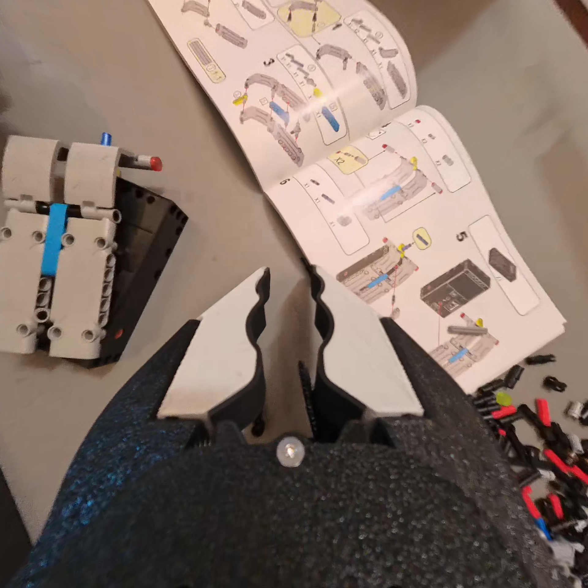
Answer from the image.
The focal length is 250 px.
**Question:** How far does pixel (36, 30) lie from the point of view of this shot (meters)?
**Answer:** 0.175 m

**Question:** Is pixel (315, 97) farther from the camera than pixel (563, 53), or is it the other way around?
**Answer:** pixel (563, 53)

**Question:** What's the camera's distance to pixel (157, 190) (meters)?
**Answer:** 0.169 m

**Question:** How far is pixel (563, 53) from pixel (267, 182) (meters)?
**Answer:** 0.246 m

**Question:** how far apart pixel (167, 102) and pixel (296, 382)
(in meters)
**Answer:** 0.214 m

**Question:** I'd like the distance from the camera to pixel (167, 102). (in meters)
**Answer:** 0.174 m

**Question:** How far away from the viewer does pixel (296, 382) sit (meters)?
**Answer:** 0.161 m

